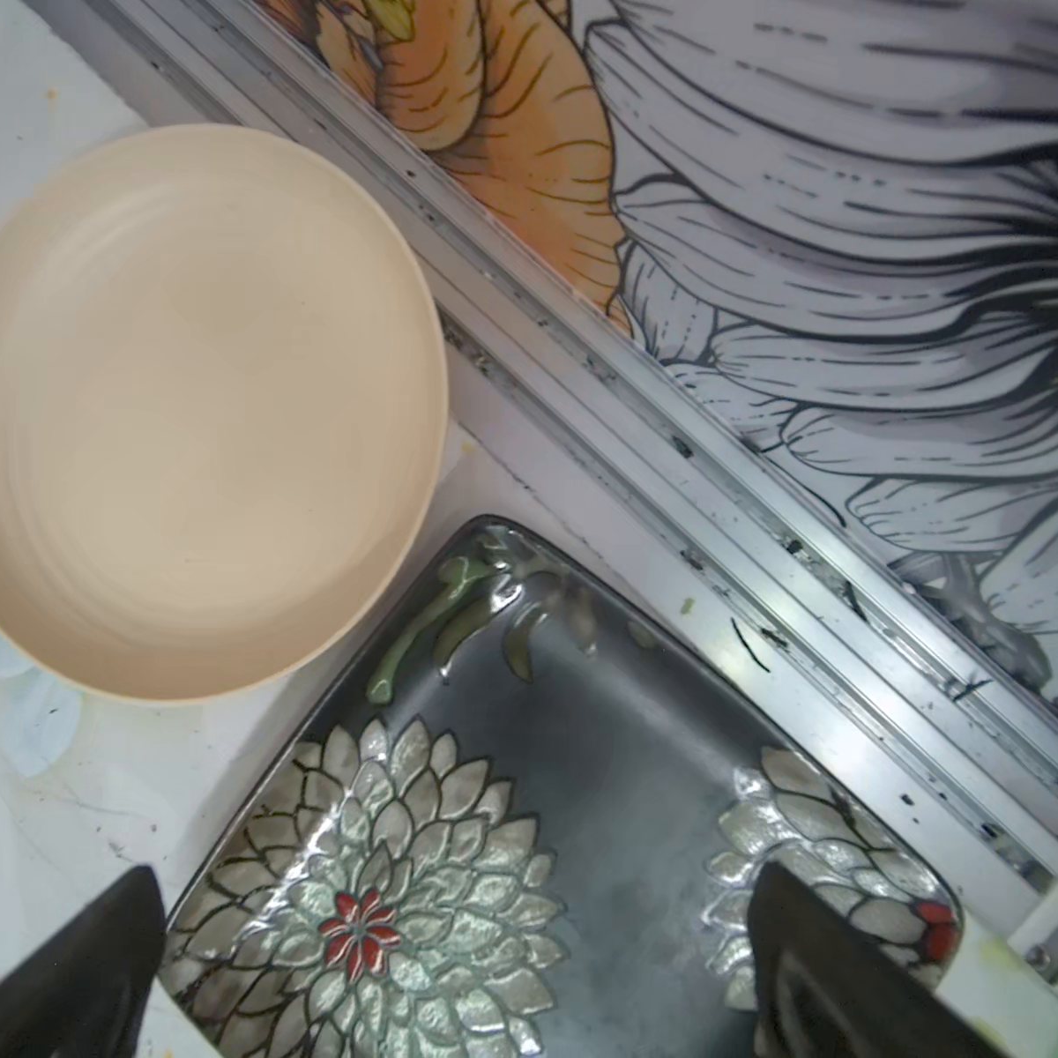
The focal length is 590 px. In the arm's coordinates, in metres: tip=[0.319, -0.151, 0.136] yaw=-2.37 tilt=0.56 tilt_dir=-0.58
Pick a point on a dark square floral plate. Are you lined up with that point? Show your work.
Dark square floral plate: at (473, 883)
Spot straight below the gripper: (490, 744)
Gap right in the picture ≈ -0.006 m
Gap up in the picture ≈ -0.047 m
Picture right, in the arm's axes = (cos(yaw), sin(yaw)) = (cos(-2.37), sin(-2.37)) = (-0.717, -0.697)
Picture up, in the arm's axes = (-sin(yaw), cos(yaw)) = (0.697, -0.717)
Move = gap right × picture right + gap up × picture up = -0.006 × (-0.717, -0.697) + (-0.047) × (0.697, -0.717) = (-0.028, 0.038) m
New position = tip + move = (0.319, -0.151) + (-0.028, 0.038) = (0.291, -0.113) m
Length of the move = √((-0.028)² + 0.038²) = 0.047 m
Lined up (within 0.02 m)? 0.047 ≥ 0.02, so no
